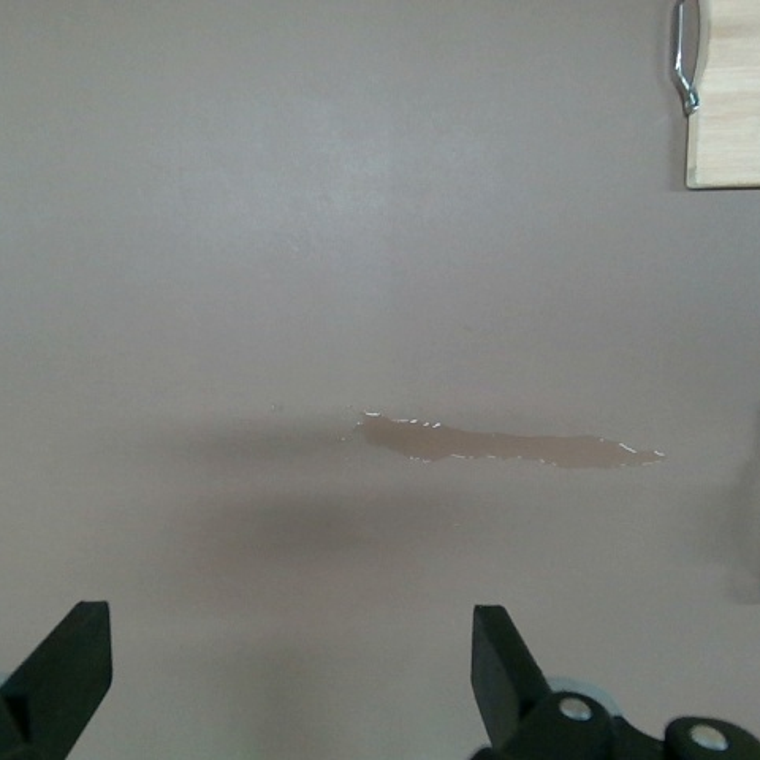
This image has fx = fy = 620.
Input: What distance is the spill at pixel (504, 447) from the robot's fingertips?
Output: Approximately 430 millimetres.
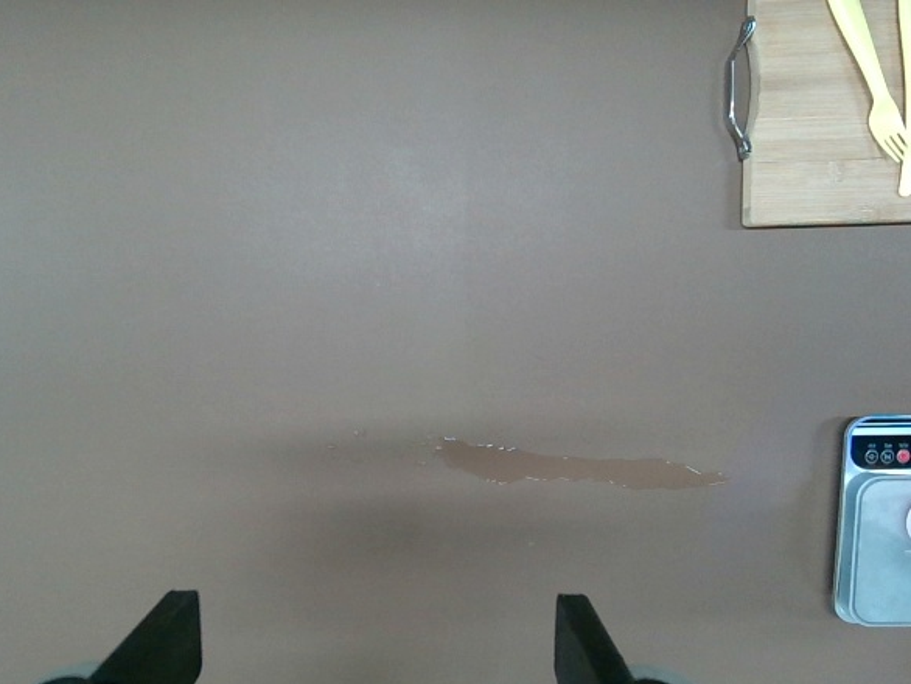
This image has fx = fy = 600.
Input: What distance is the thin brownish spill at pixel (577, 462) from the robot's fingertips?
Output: Approximately 446 millimetres.
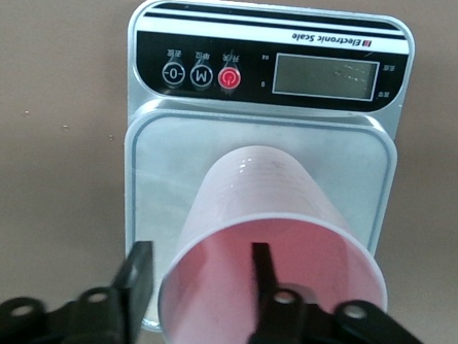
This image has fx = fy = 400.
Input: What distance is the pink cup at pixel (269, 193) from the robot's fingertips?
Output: Approximately 45 millimetres.
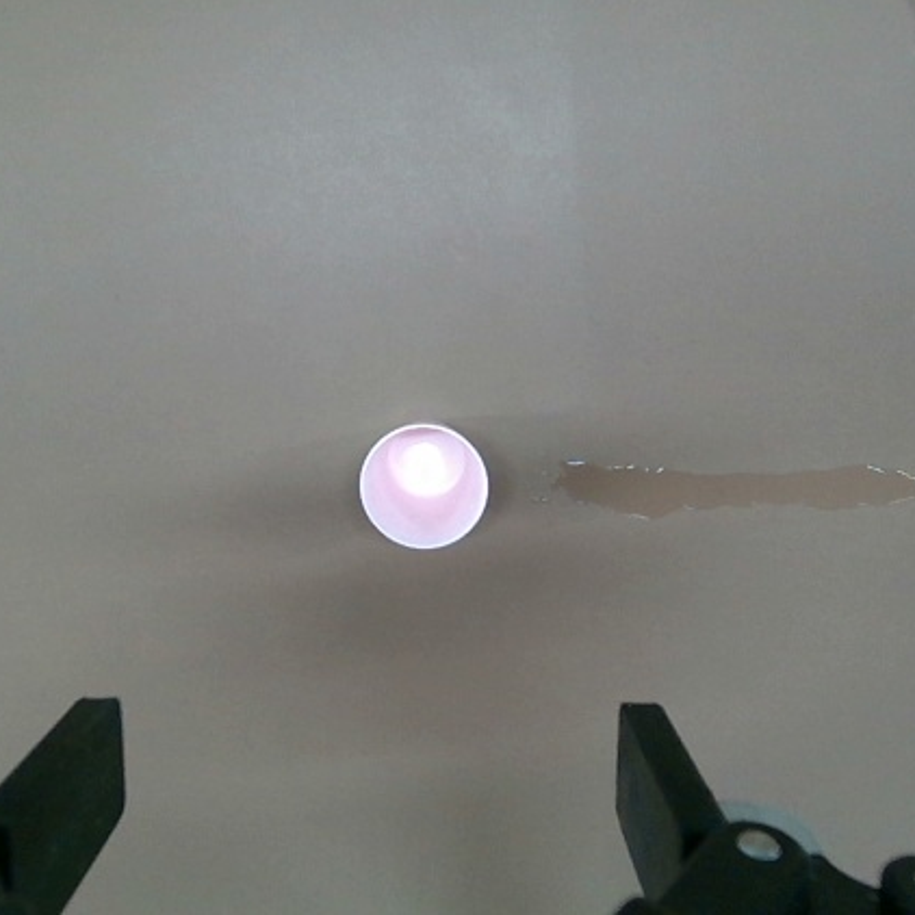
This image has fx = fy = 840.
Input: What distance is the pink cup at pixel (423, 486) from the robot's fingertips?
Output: Approximately 414 millimetres.
